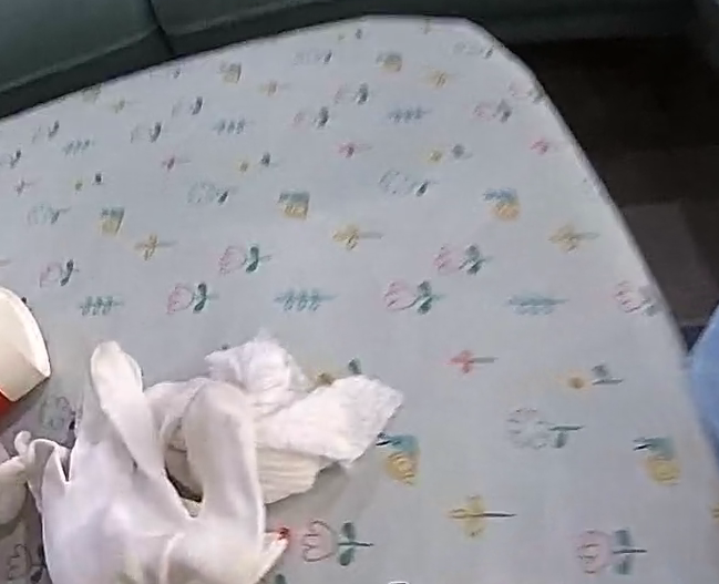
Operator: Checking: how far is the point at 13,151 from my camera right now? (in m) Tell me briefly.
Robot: 0.401m.
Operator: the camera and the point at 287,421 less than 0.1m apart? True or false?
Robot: false
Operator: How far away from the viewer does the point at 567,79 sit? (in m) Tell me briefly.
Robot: That's 1.085m.
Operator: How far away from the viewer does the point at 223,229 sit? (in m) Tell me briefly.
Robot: The point at 223,229 sits about 0.325m away.
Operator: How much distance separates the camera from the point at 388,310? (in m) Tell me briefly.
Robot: Estimated at 0.283m.
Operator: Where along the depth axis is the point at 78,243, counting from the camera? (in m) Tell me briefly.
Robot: Roughly 0.334m.
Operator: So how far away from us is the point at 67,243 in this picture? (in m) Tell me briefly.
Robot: Approximately 0.336m.
